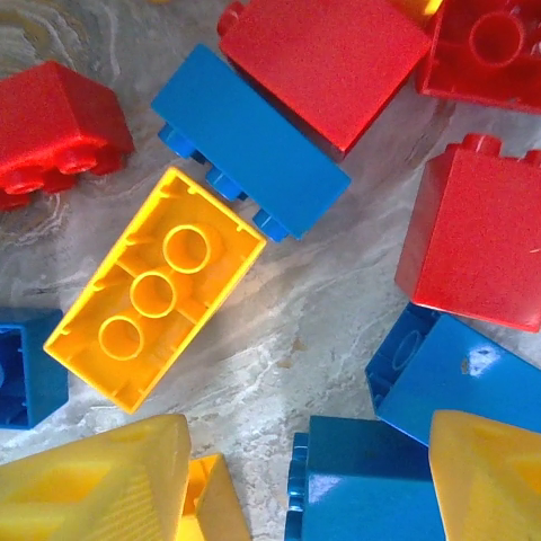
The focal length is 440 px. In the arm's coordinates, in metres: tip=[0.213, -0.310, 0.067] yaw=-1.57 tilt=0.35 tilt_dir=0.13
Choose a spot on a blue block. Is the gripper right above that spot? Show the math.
Blue block: pixel (363, 485)
Going straight down, the gripper lands at: (314, 364)
Offset right in the image ~ 0.013 m
Offset up in the image ~ -0.022 m
Image right, in the arm's axes = (cos(yaw), sin(yaw)) = (cos(-1.57), sin(-1.57)) = (0.001, -1.000)
Image up, in the arm's axes = (-sin(yaw), cos(yaw)) = (1.000, 0.001)
Move = offset right * image right + offset up * image up = 0.013 * (0.001, -1.000) + (-0.022) * (1.000, 0.001) = (-0.022, -0.013) m
New position = tip + move = (0.213, -0.310) + (-0.022, -0.013) = (0.191, -0.323) m
Length of the move = sqrt((-0.022)**2 + (-0.013)**2) = 0.026 m
Lined up (within 0.02 m)? 0.026 >= 0.02, so no
